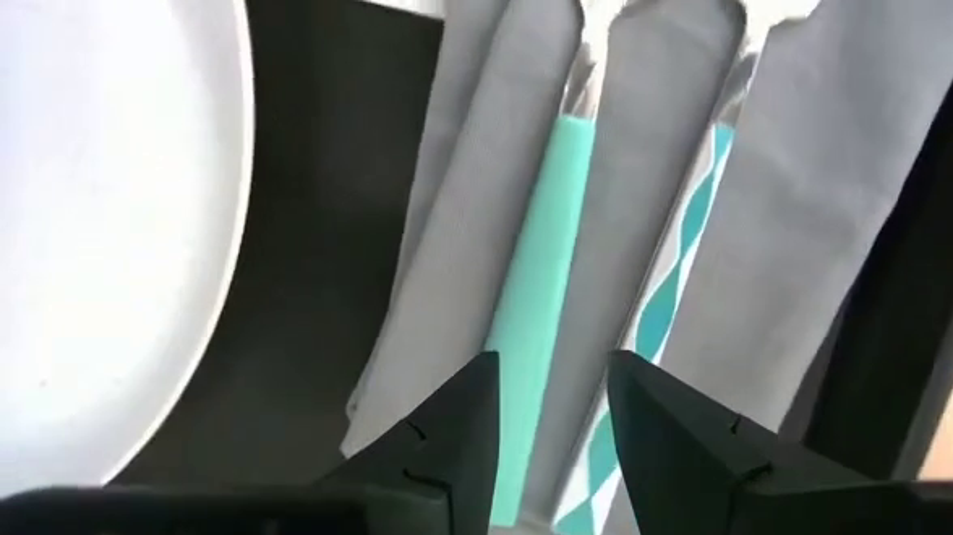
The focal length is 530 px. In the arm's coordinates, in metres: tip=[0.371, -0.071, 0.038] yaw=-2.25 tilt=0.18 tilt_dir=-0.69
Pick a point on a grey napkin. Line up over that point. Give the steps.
Grey napkin: pixel (472, 213)
Spot straight below the gripper: (555, 334)
Gap right in the image: about -0.022 m
Gap up in the image: about 0.032 m
Image right, in the arm's axes = (cos(yaw), sin(yaw)) = (cos(-2.25), sin(-2.25)) = (-0.628, -0.778)
Image up, in the arm's axes = (-sin(yaw), cos(yaw)) = (0.778, -0.628)
Move = gap right * image right + gap up * image up = -0.022 * (-0.628, -0.778) + 0.032 * (0.778, -0.628) = (0.039, -0.003) m
Target = tip + move = (0.371, -0.071) + (0.039, -0.003) = (0.410, -0.074) m
Distance to move = sqrt(0.039^2 + (-0.003)^2) = 0.039 m
Lined up already (within 0.02 m)? 0.039 >= 0.02, so no
